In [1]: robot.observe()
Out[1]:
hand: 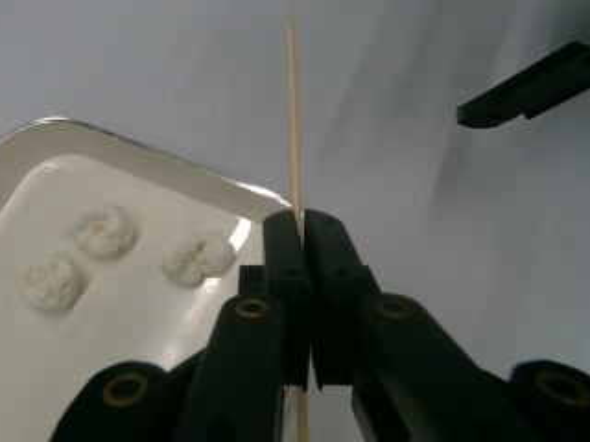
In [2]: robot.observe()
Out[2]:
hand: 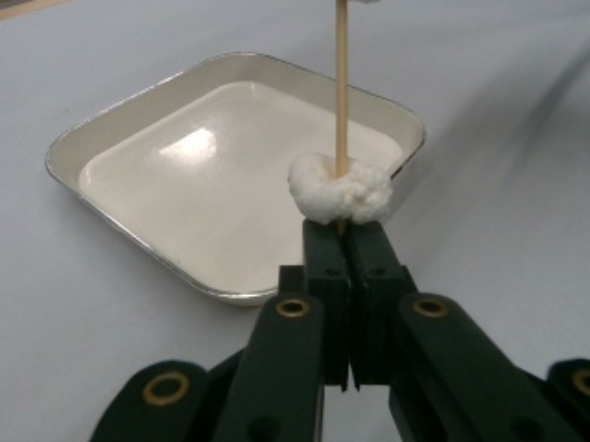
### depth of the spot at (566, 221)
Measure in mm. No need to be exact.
187 millimetres

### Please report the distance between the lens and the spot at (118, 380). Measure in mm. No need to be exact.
137 millimetres

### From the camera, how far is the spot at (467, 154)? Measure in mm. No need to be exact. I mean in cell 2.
223 millimetres

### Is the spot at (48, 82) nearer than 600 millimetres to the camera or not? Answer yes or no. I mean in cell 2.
yes

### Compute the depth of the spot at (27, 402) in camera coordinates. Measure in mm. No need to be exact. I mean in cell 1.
139 millimetres

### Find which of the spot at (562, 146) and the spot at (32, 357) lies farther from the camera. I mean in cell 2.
the spot at (562, 146)

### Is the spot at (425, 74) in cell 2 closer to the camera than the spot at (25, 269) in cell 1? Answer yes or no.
no

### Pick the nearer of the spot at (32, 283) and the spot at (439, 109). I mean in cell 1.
the spot at (32, 283)

